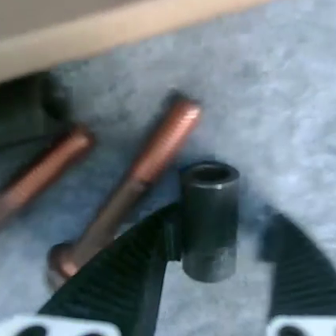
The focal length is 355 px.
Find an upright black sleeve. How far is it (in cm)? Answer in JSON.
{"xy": [208, 230], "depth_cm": 10.3}
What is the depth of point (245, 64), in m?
0.10
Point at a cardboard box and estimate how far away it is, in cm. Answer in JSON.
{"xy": [125, 17], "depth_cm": 4.6}
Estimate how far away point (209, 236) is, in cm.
10.4
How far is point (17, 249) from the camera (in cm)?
12.6
